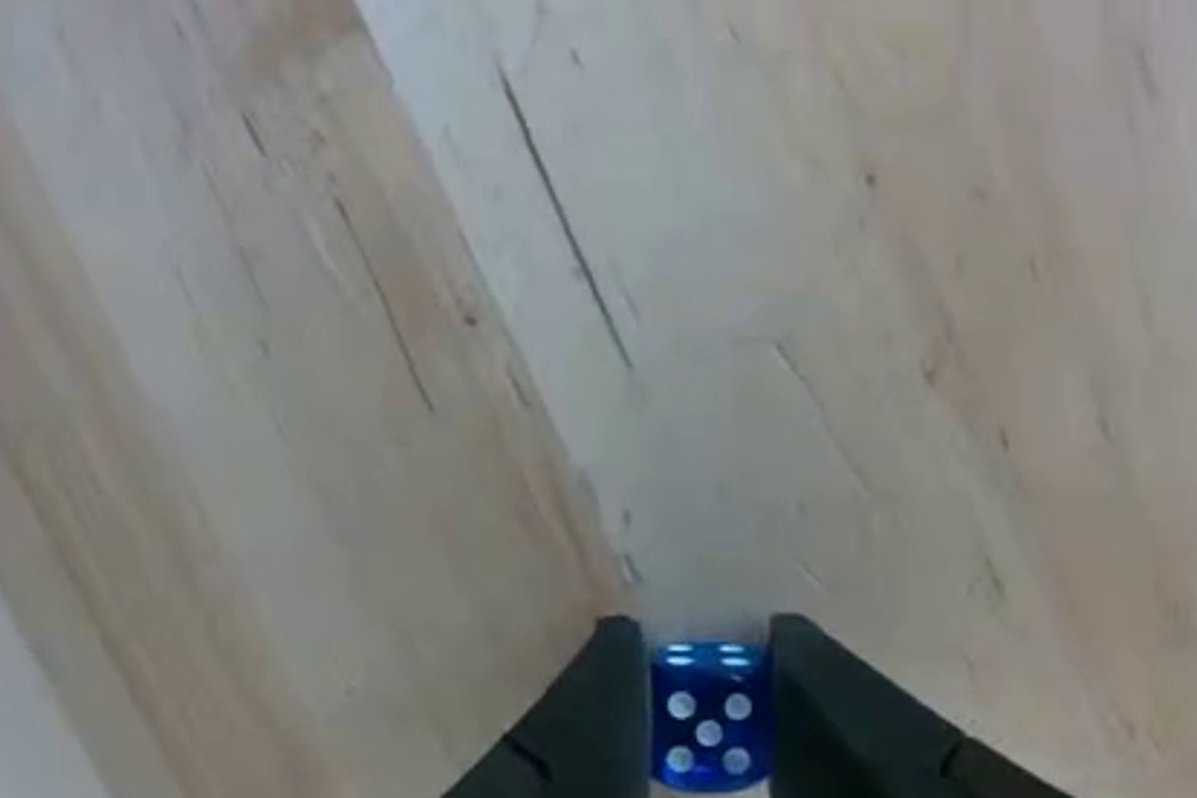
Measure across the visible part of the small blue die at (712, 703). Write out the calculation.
Real size ≈ 1.6 cm
Opposite edges: (712, 643), (712, 790)
Size in pixels = 790 - 643 = 147 px
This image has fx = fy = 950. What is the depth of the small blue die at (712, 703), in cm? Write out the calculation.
Depth = focal length * real size / size in pixels = 950 * 1.6 / 147 = 10.3 cm
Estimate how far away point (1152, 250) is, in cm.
10.4
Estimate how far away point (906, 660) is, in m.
0.110
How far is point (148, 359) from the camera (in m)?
0.114
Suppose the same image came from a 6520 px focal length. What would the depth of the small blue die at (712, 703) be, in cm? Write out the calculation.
Depth = focal length * real size / size in pixels = 6520 * 1.6 / 147 = 71.0 cm
